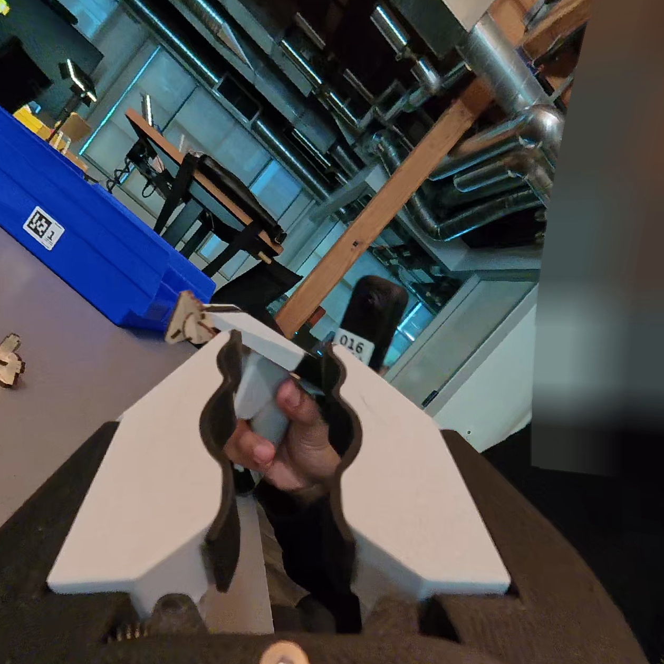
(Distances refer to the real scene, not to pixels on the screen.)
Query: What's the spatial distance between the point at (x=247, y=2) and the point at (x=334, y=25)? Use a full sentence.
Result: A string stretched from the point at (x=247, y=2) to the point at (x=334, y=25) would measure 0.91 meters.
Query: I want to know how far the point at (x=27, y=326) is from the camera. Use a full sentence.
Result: The distance between the lens and the point at (x=27, y=326) is 0.29 meters.
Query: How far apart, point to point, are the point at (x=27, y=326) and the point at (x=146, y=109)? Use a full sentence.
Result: The actual distance between the point at (x=27, y=326) and the point at (x=146, y=109) is close to 5.04 meters.
